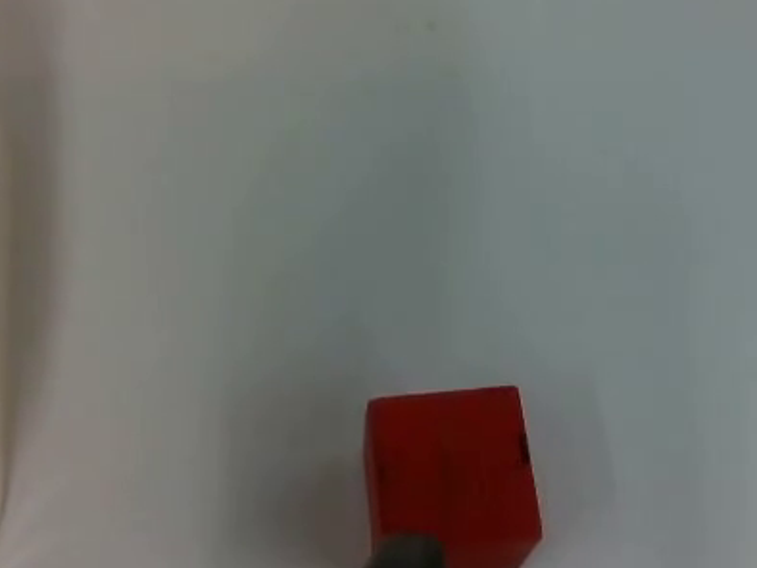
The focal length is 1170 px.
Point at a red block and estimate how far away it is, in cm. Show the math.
Location: (450, 474)
Edges: (369, 491), (532, 477)
Apparent span = √((532 - 369)² + (491 - 477)²) = 164 px
Physical span ≈ 5.0 cm
Distance = focal length · physical span / apparent span = 1170 · 5.0 / 164 = 35.7 cm
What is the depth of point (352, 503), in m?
0.402
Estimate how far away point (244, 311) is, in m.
0.429
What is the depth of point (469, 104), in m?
0.485
